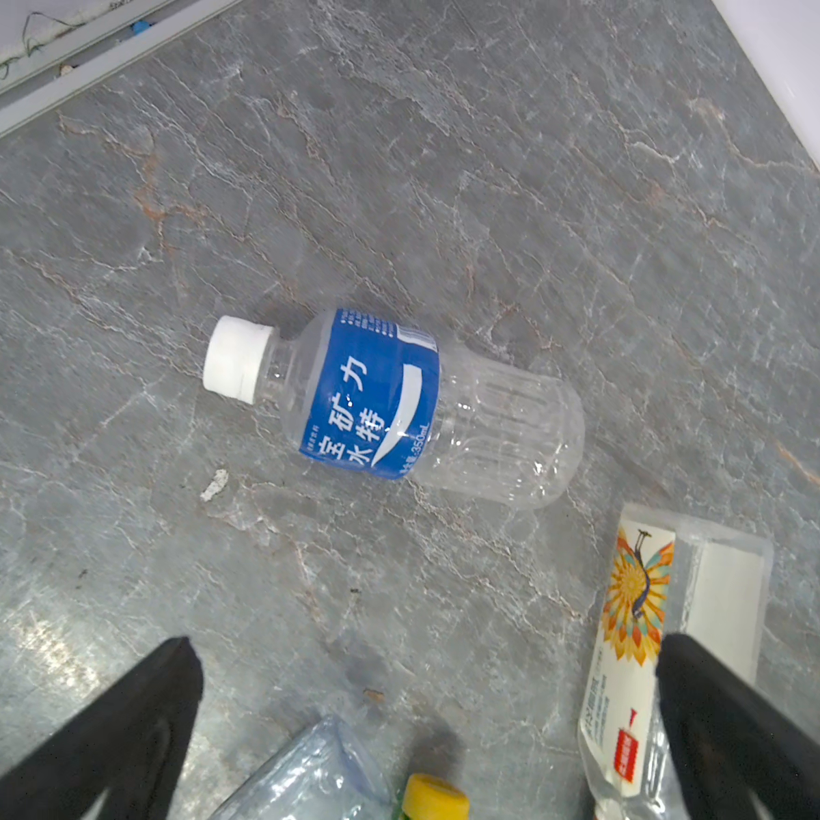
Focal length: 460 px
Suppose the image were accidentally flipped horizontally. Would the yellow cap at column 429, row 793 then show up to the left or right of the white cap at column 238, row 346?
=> left
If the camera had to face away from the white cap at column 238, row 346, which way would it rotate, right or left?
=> right
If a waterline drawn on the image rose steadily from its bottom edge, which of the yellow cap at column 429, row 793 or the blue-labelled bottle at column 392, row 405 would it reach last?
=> the blue-labelled bottle
